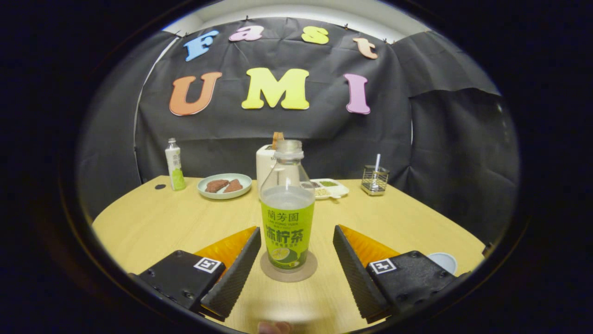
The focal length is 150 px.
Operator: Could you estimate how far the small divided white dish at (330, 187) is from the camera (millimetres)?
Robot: 512 millimetres.
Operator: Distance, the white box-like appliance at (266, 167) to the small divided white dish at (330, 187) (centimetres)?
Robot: 24.2 centimetres.
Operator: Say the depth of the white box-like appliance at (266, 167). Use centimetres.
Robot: 39.4 centimetres.
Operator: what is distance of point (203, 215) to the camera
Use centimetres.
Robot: 30.1 centimetres.
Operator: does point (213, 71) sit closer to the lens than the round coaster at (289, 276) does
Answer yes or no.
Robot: No.
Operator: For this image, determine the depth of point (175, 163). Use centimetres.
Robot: 37.3 centimetres.
